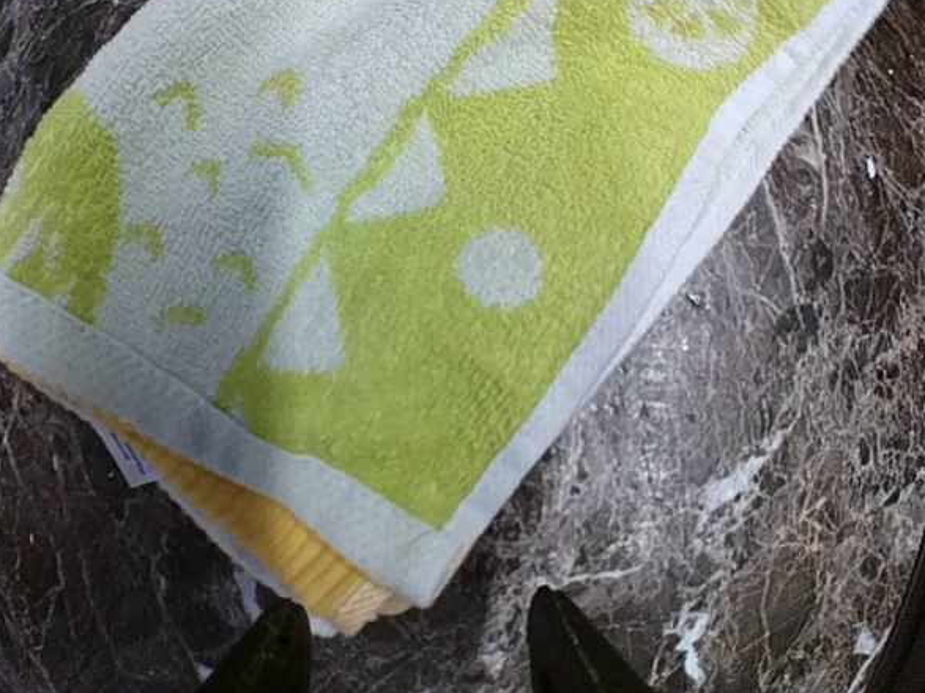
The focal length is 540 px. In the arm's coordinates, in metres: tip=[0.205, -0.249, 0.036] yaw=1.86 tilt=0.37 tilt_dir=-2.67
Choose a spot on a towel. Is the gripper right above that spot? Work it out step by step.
Towel: pixel (334, 233)
Going straight down, the gripper lands at: (427, 560)
Gap right in the picture ≈ -0.012 m
Gap up in the picture ≈ 0.071 m
Picture right, in the arm's axes = (cos(yaw), sin(yaw)) = (cos(1.86), sin(1.86)) = (-0.285, 0.958)
Picture up, in the arm's axes = (-sin(yaw), cos(yaw)) = (-0.958, -0.285)
Move = gap right · picture right + gap up · picture up = -0.012 · (-0.285, 0.958) + 0.071 · (-0.958, -0.285) = (-0.065, -0.032) m
New position = tip + move = (0.205, -0.249) + (-0.065, -0.032) = (0.140, -0.281) m
Distance to move = √((-0.065)² + (-0.032)²) = 0.072 m
Lined up (within 0.02 m)? 0.072 ≥ 0.02, so no
